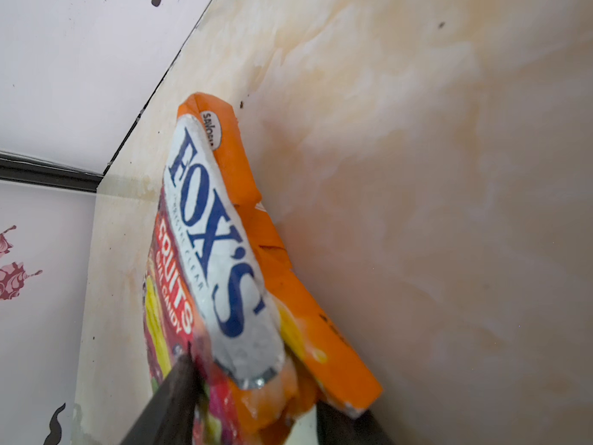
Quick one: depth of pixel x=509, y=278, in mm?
approx. 71 mm
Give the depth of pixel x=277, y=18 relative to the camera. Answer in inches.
approx. 5.5 in
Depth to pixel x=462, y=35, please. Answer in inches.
approx. 3.2 in
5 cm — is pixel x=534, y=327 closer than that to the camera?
nope
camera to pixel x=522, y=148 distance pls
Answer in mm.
approx. 70 mm
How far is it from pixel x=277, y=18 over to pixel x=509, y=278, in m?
approx. 0.140 m
